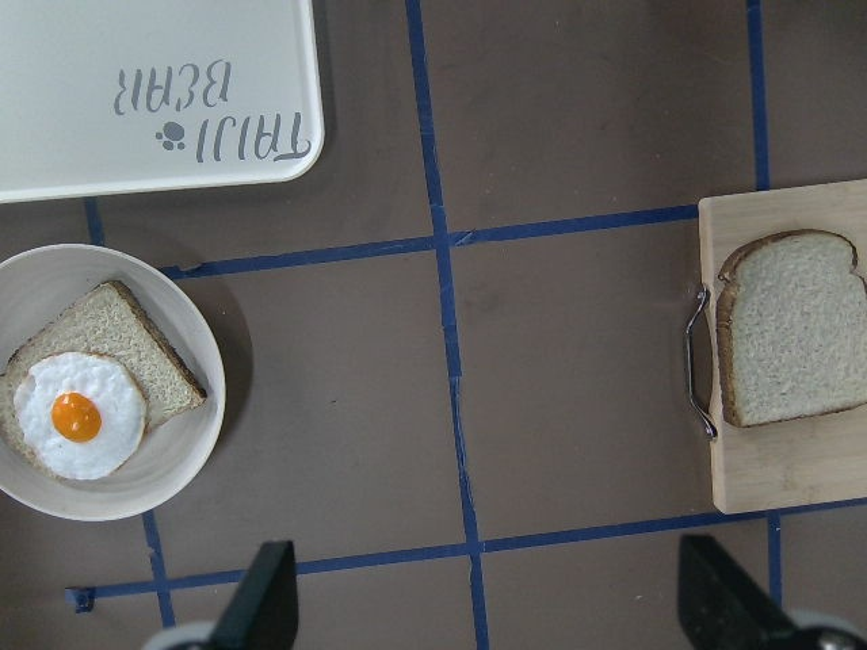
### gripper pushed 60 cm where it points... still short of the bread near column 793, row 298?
no

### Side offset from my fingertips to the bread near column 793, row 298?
right 238 mm

